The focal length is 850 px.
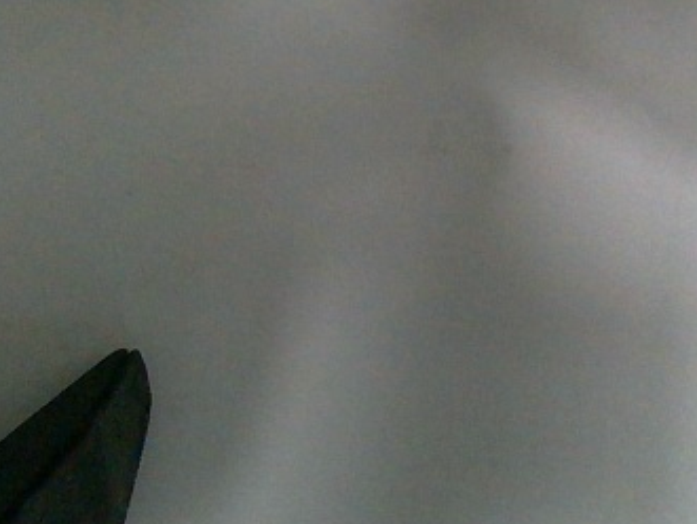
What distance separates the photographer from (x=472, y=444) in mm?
147

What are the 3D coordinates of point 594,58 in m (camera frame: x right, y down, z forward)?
(0.049, -0.040, 0.162)

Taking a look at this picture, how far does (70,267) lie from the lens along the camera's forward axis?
0.10 m

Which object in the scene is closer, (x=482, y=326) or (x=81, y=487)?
(x=81, y=487)

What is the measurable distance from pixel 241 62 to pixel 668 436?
142 mm

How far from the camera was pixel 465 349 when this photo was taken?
0.14 m

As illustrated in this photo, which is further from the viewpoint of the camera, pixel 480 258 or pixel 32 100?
pixel 480 258

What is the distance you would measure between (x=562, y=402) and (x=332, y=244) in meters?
0.07

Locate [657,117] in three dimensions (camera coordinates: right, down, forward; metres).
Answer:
(0.069, -0.032, 0.181)

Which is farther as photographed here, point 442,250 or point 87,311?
point 442,250

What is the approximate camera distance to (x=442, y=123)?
13.4cm

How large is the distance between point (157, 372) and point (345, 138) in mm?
41

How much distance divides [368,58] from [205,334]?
46mm

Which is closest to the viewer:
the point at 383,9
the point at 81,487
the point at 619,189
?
the point at 81,487

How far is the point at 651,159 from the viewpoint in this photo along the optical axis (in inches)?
7.11

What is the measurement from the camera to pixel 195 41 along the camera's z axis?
0.340ft

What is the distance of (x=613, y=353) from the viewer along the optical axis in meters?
0.18

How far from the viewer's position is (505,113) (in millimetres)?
145

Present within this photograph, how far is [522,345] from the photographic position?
0.508ft

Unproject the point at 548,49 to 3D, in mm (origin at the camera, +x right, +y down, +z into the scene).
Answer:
(37, -39, 151)

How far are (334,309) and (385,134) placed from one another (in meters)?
0.03

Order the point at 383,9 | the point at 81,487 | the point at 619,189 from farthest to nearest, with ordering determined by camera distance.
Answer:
the point at 619,189, the point at 383,9, the point at 81,487

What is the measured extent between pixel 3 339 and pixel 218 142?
34 millimetres
